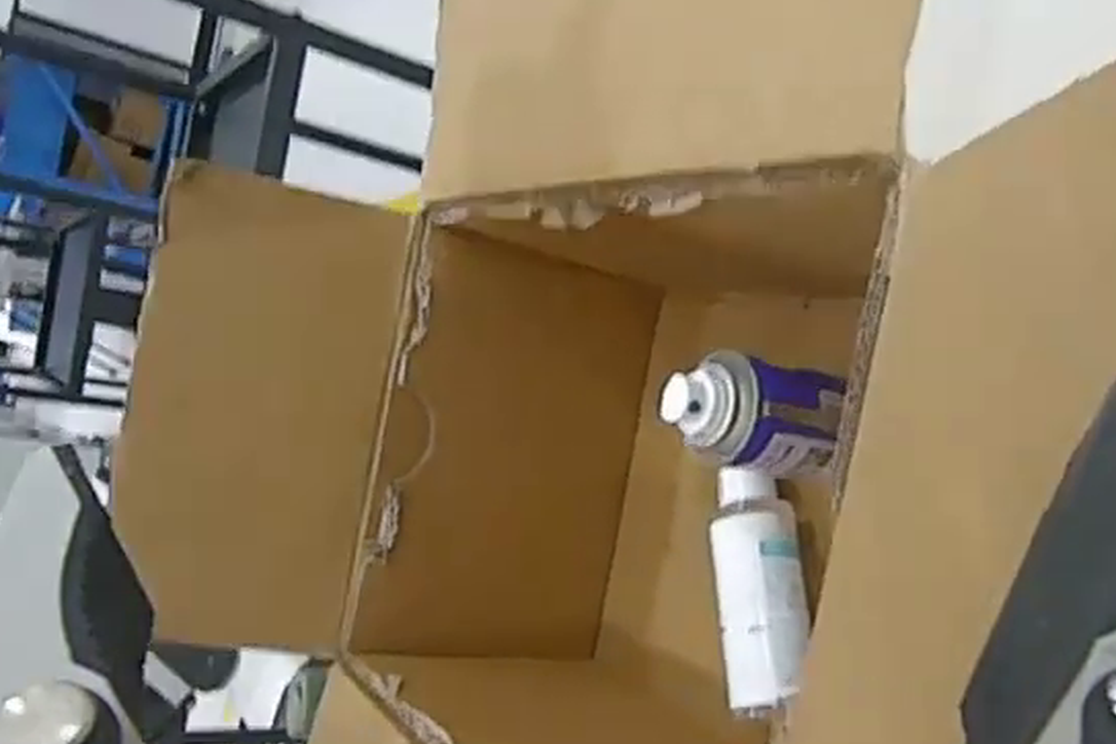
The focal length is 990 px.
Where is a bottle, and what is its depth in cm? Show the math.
Pixel: (757, 531)
Edges: (747, 467), (774, 710)
Size in the image = √((774 - 747)² + (710 - 467)²) = 244 px
Actual size ≈ 10.2 cm
Distance = focal length × actual size / size in the image = 990 × 10.2 / 244 = 41.4 cm
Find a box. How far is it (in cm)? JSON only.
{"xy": [428, 479], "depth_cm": 49.8}
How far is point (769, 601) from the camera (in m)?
0.42
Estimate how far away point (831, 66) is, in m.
0.26
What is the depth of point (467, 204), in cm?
44.7
